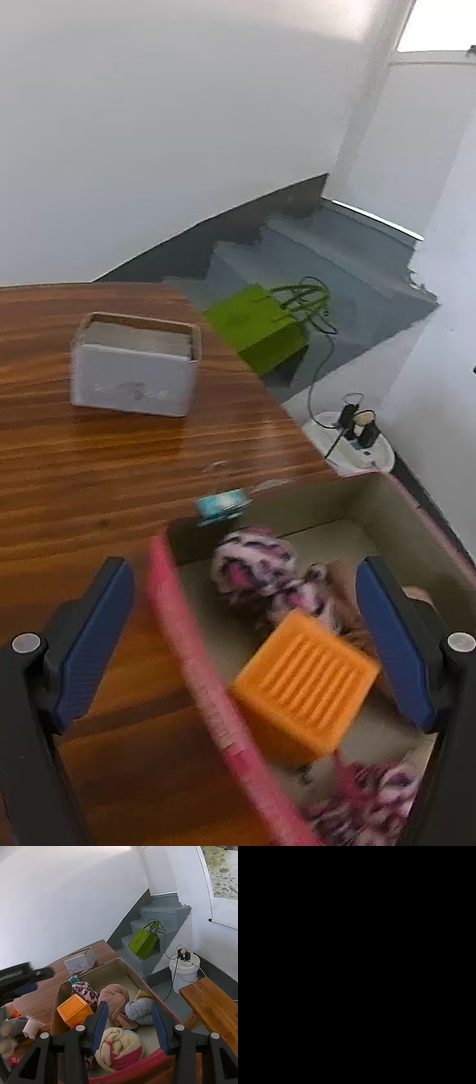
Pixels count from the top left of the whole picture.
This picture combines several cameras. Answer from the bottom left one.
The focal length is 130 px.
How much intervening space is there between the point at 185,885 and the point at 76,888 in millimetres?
1435

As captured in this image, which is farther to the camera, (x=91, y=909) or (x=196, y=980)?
(x=91, y=909)

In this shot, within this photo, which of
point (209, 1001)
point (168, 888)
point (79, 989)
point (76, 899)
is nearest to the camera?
point (79, 989)

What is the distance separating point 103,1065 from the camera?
11.3cm

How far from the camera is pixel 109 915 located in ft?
5.885

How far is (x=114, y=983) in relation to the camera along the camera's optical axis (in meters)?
0.327

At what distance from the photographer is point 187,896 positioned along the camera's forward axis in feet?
3.200

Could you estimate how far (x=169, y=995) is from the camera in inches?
45.31

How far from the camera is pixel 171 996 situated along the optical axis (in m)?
1.142

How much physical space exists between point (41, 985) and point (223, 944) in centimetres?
128.1

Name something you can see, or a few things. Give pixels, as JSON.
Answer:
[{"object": "pink-rimmed box", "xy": [132, 974]}]

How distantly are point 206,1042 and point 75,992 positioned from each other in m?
0.259

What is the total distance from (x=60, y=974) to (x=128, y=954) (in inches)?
48.41

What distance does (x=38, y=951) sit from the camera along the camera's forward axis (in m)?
1.750

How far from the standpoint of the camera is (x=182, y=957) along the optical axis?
100.8 centimetres

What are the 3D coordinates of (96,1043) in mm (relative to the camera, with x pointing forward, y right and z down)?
(71, -16, 53)

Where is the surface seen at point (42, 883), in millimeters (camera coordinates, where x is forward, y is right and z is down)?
(1310, -1194, -1248)

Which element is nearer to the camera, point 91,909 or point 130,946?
point 130,946
